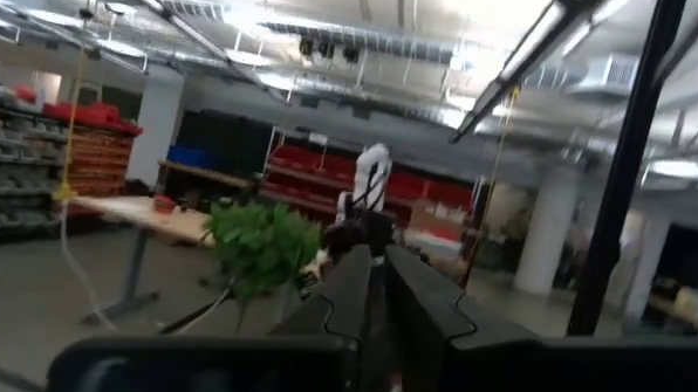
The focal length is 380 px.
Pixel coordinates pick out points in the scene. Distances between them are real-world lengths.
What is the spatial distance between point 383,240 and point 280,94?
4677mm

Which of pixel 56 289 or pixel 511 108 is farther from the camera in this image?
pixel 511 108

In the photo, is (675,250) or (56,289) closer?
(56,289)

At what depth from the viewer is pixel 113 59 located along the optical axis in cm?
491.0

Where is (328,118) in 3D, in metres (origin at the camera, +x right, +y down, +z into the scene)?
(-0.264, -1.000, 4.932)

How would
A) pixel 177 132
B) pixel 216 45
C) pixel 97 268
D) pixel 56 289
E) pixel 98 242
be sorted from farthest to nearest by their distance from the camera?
pixel 177 132 > pixel 216 45 > pixel 98 242 > pixel 97 268 > pixel 56 289

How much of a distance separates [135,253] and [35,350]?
0.817 metres

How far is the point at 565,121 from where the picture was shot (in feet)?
14.208

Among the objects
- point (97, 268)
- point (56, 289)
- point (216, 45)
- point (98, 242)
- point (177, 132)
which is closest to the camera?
point (56, 289)

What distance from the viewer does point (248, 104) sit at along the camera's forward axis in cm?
497.5

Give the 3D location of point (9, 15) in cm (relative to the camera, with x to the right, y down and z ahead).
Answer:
(-424.5, -225.8, 472.8)

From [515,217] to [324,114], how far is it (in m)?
2.800

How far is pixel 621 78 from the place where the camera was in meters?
3.217

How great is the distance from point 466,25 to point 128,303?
11.284 ft

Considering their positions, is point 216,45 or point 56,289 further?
point 216,45

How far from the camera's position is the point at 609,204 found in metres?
0.693

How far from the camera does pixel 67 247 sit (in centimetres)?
344.2

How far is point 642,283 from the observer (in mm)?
4449

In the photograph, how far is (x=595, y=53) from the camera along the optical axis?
328.8 centimetres

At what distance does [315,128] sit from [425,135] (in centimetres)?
142.2

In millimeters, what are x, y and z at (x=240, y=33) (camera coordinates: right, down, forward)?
(-1198, -1801, 4195)

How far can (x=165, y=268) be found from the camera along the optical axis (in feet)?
11.718

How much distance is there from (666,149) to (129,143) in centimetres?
601.4
